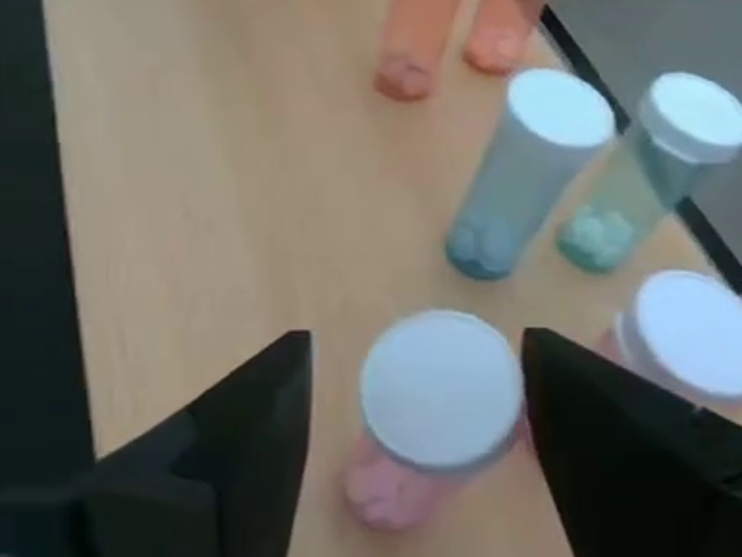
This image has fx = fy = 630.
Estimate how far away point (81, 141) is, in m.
0.197
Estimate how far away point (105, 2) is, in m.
0.235
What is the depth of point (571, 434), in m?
0.085
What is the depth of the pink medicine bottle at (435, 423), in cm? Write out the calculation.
Physical size ≈ 2.4 cm
Opposite edges: (362, 410), (514, 437)
Size in pixels = √((514 - 362)² + (437 - 410)²) = 154 px
Distance from the camera = focal length × physical size / size in pixels = 630 × 2.4 / 154 = 9.8 cm
